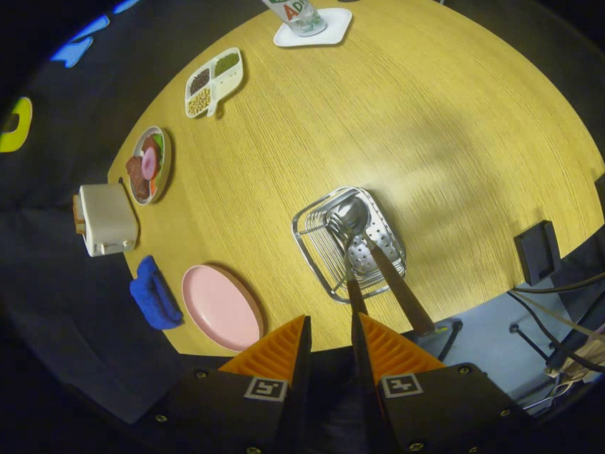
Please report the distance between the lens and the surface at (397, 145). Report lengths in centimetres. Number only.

25.4

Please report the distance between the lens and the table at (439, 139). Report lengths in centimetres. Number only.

23.0

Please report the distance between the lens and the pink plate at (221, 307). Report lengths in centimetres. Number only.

40.6

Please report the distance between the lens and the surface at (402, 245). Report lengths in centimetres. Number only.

26.2

